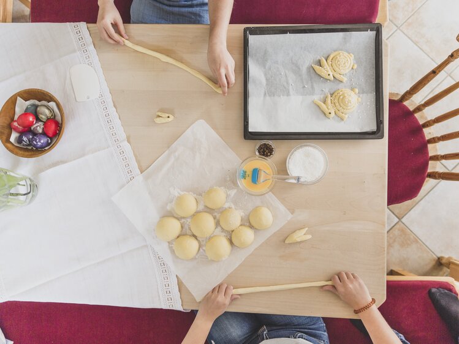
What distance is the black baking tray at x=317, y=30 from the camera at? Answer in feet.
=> 4.3 feet
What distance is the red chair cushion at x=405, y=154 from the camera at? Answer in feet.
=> 5.2 feet
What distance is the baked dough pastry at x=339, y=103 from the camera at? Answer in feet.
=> 4.2 feet
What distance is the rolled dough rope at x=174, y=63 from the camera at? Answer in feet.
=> 4.4 feet
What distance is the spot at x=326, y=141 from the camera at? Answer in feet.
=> 4.3 feet
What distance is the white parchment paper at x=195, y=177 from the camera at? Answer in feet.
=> 4.5 feet
